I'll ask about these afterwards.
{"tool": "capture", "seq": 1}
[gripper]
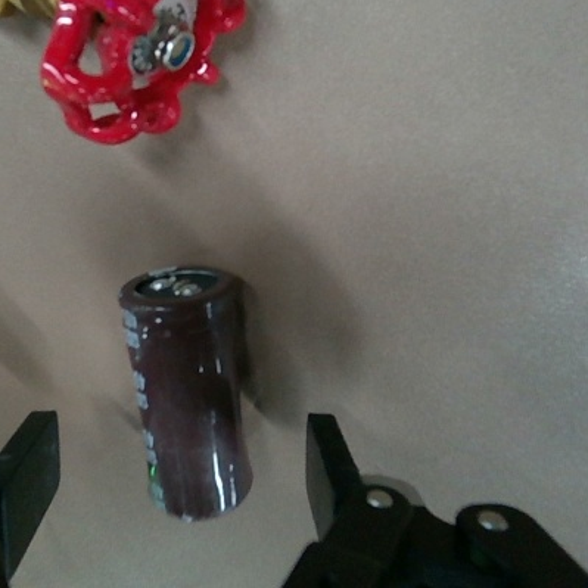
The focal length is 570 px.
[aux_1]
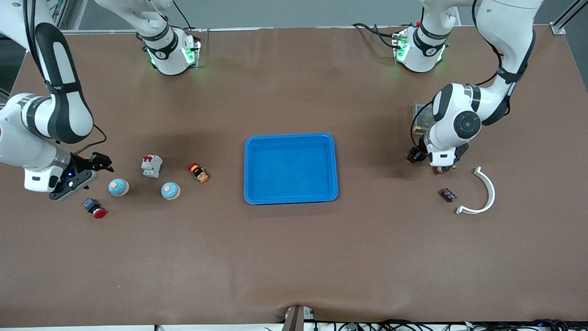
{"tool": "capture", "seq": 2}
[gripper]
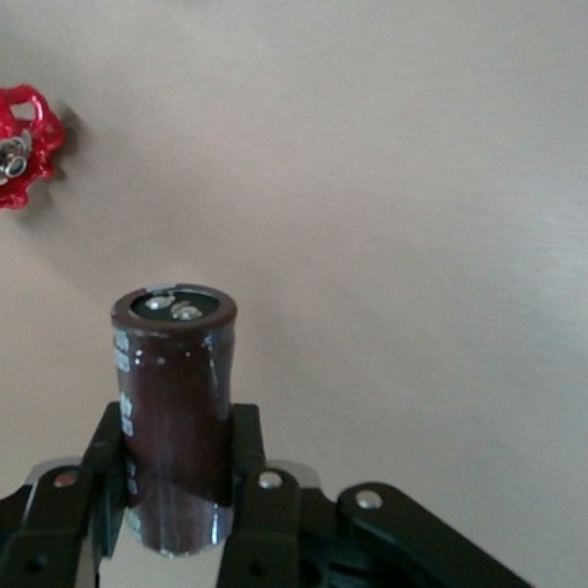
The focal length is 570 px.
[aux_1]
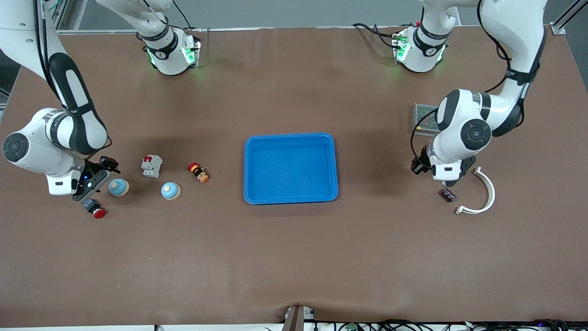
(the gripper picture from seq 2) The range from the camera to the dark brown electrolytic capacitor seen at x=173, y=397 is 129 millimeters.
